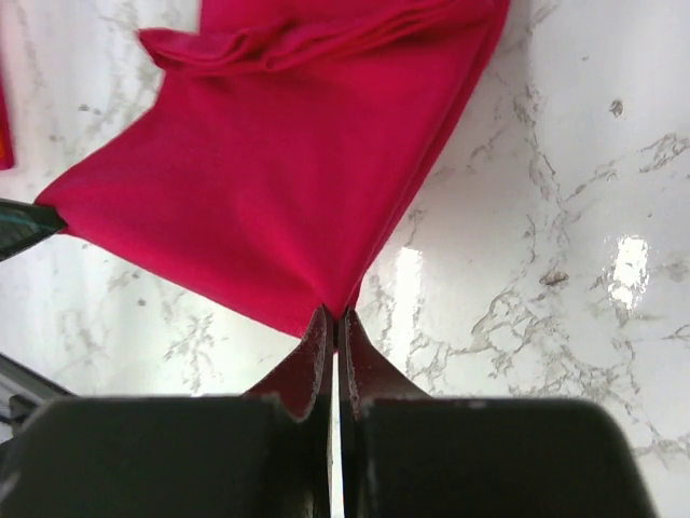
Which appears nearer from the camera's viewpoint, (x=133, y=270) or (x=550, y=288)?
(x=550, y=288)

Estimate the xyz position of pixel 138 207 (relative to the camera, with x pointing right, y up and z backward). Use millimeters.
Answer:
(-104, 27, -212)

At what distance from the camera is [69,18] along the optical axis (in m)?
0.367

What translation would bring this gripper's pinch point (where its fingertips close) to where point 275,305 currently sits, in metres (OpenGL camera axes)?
(-0.024, 0.003, -0.012)

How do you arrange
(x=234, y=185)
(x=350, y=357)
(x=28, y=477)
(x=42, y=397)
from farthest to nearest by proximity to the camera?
(x=42, y=397) > (x=234, y=185) > (x=350, y=357) > (x=28, y=477)

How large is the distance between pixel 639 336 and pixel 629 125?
3.84 inches

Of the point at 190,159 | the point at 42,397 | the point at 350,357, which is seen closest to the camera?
the point at 350,357

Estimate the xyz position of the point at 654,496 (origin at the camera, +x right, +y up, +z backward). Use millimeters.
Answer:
(154, -117, -206)

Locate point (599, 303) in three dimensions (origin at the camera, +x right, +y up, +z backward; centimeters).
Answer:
(12.5, -2.1, -20.4)

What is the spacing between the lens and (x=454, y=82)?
0.607ft

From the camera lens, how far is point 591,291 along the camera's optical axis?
0.205m

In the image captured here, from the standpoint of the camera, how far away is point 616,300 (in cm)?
20.0

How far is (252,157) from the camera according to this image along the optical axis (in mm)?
206

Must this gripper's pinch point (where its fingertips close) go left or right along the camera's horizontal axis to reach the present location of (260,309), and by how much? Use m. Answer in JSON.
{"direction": "left", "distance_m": 0.030}

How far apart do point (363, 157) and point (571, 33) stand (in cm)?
11.5

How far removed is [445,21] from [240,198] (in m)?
0.121

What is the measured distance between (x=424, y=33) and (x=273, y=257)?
126 millimetres

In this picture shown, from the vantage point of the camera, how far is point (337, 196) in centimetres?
17.0

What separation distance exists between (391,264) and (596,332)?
112mm

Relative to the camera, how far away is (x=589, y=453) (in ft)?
0.102

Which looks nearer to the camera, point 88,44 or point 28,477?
point 28,477

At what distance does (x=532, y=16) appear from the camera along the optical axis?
19.7 cm

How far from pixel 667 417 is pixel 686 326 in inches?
1.78

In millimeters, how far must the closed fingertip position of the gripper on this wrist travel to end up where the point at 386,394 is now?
72

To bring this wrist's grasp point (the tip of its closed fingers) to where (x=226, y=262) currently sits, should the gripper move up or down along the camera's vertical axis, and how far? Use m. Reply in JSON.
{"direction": "up", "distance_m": 0.020}

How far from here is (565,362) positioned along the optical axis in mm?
216
